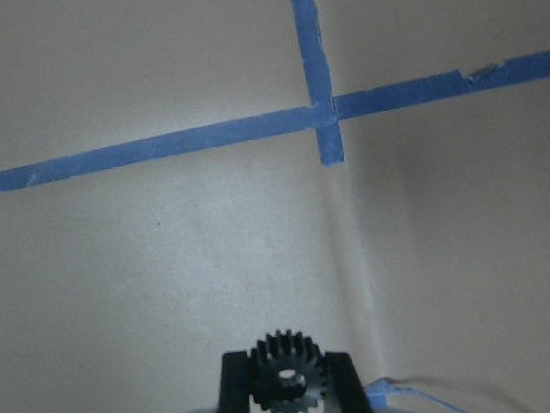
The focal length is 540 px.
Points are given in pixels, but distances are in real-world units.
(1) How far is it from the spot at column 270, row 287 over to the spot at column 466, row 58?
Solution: 12.6 centimeters
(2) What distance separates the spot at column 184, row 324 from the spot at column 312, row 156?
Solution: 10.1 centimeters
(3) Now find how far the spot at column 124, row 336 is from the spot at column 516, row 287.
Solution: 18.0 centimeters
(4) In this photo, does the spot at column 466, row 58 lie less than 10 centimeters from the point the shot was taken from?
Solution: no
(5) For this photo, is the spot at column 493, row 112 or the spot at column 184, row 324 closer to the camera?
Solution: the spot at column 493, row 112
